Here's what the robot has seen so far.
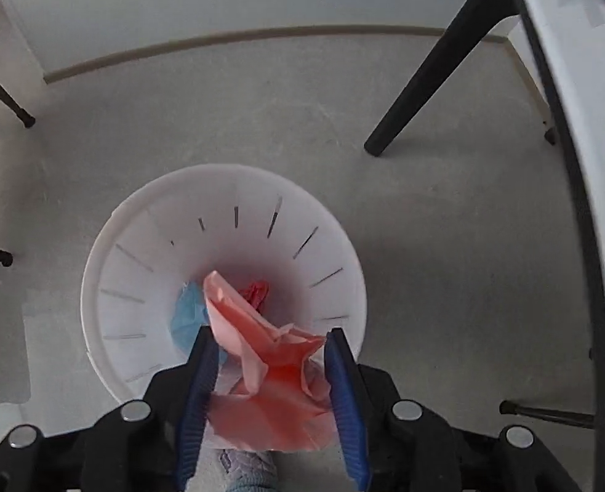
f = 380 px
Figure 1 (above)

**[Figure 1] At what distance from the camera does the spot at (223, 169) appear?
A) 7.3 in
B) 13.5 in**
B

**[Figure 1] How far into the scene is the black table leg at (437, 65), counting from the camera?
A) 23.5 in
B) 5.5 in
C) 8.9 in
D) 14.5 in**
A

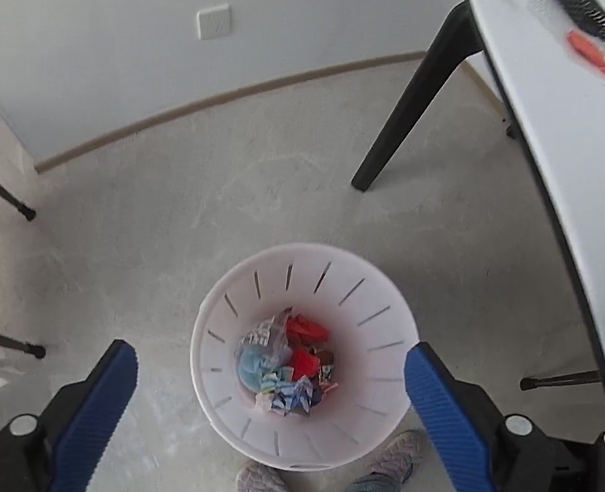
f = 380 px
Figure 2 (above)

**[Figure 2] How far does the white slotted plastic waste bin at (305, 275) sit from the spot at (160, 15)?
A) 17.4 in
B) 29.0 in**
B

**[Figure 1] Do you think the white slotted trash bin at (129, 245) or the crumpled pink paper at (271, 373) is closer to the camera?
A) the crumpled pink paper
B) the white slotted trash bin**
A

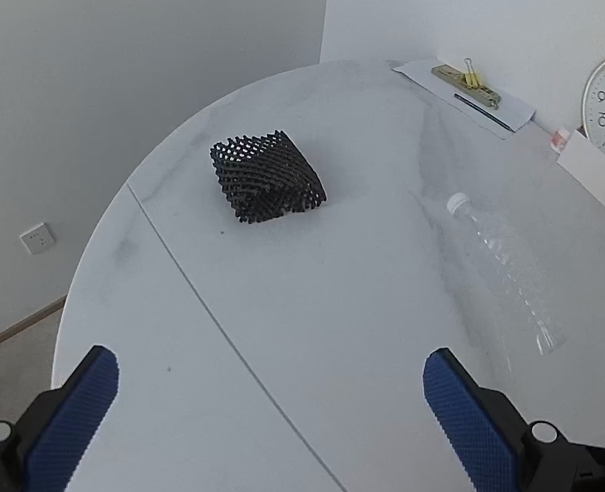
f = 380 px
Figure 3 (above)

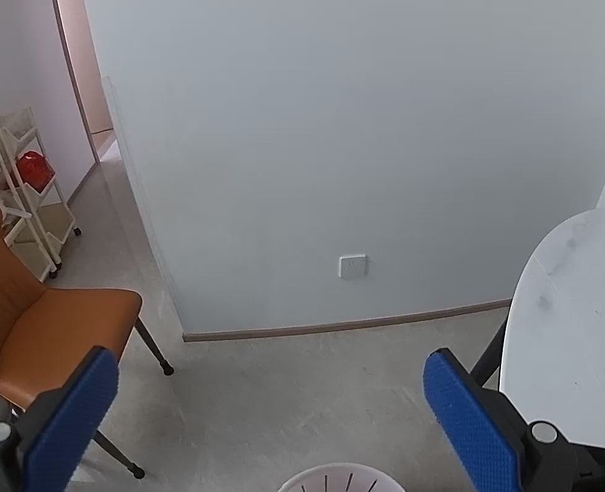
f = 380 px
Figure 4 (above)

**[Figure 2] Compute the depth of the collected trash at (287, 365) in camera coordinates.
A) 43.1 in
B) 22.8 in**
B

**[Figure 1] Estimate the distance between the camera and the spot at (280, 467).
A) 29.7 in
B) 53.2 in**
A

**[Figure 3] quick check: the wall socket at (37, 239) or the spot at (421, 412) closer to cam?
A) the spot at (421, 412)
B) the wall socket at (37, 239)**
A

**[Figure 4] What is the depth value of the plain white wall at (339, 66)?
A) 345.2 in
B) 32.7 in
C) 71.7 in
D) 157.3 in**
B

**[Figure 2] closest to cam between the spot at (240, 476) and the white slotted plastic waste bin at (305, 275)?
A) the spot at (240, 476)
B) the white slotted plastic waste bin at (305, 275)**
B

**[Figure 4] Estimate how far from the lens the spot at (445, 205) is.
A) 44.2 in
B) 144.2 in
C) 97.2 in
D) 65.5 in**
A

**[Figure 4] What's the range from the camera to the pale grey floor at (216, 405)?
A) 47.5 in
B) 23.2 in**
A

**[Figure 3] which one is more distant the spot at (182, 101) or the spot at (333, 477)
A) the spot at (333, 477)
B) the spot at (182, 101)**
B

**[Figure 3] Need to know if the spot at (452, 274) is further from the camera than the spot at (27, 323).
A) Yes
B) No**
B

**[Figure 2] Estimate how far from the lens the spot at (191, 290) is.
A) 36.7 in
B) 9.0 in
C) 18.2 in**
A

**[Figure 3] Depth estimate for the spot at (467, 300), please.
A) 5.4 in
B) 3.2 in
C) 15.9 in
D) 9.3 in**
C

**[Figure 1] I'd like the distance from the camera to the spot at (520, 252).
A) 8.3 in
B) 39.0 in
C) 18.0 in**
B

